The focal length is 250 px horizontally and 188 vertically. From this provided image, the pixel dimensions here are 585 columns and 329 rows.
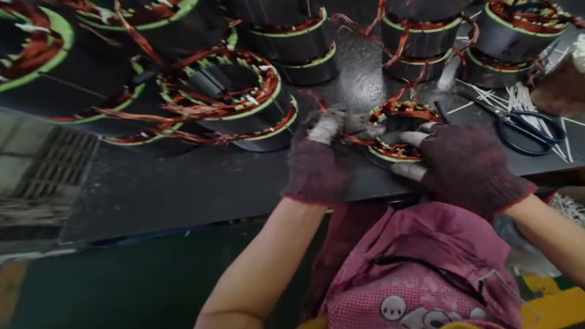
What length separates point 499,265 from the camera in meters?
0.39

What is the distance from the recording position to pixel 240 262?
0.32 metres

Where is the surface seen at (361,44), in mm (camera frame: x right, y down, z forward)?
(130, -322, 455)

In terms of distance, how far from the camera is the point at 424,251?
429mm

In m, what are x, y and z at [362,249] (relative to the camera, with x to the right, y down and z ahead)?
(0.135, 0.217, 0.480)

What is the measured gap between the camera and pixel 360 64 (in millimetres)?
441

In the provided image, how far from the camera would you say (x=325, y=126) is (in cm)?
26.7

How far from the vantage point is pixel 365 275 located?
44.3 centimetres

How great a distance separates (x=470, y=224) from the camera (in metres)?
0.42

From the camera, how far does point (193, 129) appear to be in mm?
401

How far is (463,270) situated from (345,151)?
354mm

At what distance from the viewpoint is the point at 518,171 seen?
0.28 metres

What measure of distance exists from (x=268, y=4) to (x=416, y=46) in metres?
0.19

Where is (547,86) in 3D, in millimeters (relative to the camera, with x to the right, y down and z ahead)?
(384, -158, 259)
